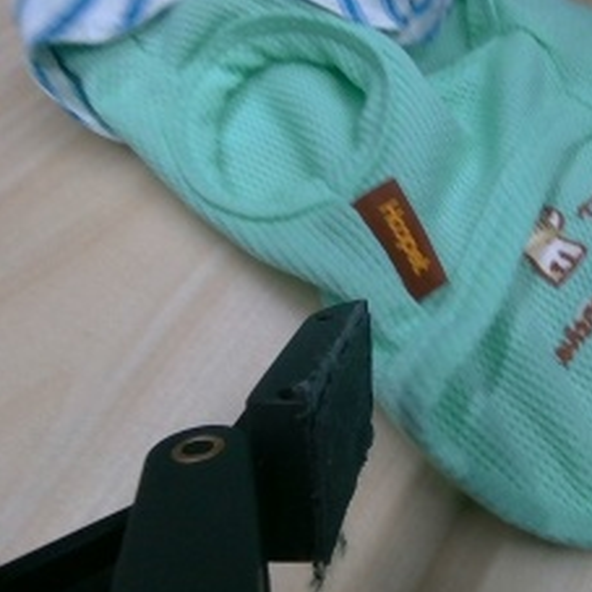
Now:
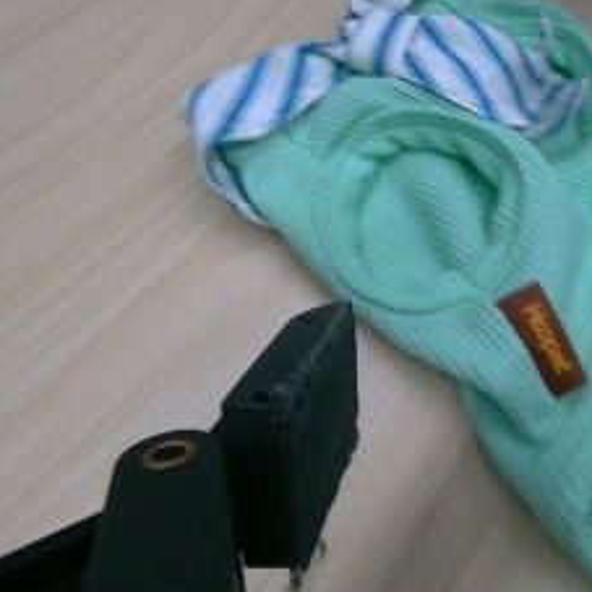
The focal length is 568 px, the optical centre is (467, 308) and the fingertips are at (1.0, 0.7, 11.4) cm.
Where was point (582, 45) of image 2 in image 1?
out of view
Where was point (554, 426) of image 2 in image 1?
[413, 328]
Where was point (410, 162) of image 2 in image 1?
[278, 75]
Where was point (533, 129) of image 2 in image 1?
[405, 34]
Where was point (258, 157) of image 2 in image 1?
[102, 65]
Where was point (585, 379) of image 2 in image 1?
[445, 278]
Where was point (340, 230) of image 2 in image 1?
[196, 143]
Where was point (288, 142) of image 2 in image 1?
[138, 50]
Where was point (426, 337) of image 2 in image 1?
[279, 244]
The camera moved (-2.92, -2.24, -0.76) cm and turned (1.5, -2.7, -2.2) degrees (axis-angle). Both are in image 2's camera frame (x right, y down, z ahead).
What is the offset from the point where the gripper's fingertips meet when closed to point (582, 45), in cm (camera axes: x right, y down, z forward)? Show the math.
Match in image 1: out of view, so can't triangulate
Depth ≈ 19.7 cm
Right of the camera = (x - centre x) * depth / focal length = (582 - 467) * 19.7 / 568 = 4.0 cm
Down from the camera = (y - centre y) * depth / focal length = (45 - 308) * 19.7 / 568 = -9.1 cm
Offset = (right, down, depth) - fingertips = (4.0, -9.1, 19.7) - (1.0, 0.7, 11.4) = (3.0, -9.8, 8.3) cm
Would the fingertips close on that exact spot? no
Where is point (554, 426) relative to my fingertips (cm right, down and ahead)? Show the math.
Match in image 1: (413, 328)
Lens distortion: small
With the camera's turn undone = (413, 328) rotated by (-1.5, 2.7, 2.2) degrees = (439, 341)
Parallax in x = 439 - 554 = -115 px
Pixels from centre = 439 - 467 = -28 px
Depth = (focal length * move right - pixels from centre * move ahead) / parallax = (568 * (-2.92) - (-28) * (-0.76)) / (-115) = (-1658.56 - 21.28) / (-115) = -1679.84 / (-115) = 14.6 cm
Right of the camera = (x - centre x) * depth / focal length = (554 - 467) * 14.6 / 568 = 2.2 cm
Down from the camera = (y - centre y) * depth / focal length = (426 - 308) * 14.6 / 568 = 3.0 cm
Offset = (right, down, depth) - fingertips = (2.2, 3.0, 14.6) - (1.0, 0.7, 11.4) = (1.2, 2.3, 3.2) cm
Would the fingertips close on that exact spot? no
